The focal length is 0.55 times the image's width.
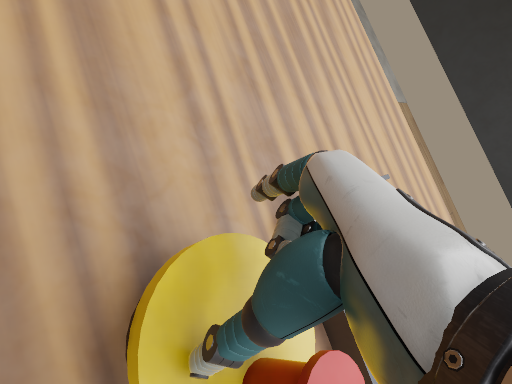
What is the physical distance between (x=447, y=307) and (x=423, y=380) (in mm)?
16

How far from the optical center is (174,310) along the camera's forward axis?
165mm

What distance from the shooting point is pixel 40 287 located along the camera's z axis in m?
0.182

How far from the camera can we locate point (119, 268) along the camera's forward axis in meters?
0.213

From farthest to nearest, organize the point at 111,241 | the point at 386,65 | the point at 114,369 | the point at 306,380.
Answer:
1. the point at 386,65
2. the point at 111,241
3. the point at 114,369
4. the point at 306,380

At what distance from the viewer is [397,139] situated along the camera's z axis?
2.146 ft

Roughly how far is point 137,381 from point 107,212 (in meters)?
0.122

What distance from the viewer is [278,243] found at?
16.5 centimetres

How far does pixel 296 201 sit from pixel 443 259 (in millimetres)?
109

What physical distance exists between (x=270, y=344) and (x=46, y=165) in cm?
19.5

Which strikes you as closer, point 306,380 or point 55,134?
point 306,380

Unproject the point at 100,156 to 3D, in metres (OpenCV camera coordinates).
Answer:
(-0.124, -0.028, 0.231)

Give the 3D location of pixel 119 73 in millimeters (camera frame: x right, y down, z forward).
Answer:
(-125, -109, 267)

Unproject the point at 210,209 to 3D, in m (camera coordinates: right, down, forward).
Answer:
(-0.044, 0.017, 0.280)

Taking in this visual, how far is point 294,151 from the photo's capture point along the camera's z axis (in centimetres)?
39.6

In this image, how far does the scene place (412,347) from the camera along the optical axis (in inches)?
2.52

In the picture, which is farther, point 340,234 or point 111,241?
point 111,241

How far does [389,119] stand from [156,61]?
1.800 ft

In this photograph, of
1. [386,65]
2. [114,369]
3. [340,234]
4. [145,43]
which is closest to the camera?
[340,234]

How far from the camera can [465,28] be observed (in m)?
5.692

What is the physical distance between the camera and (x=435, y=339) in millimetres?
62

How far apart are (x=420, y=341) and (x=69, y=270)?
20.8 centimetres
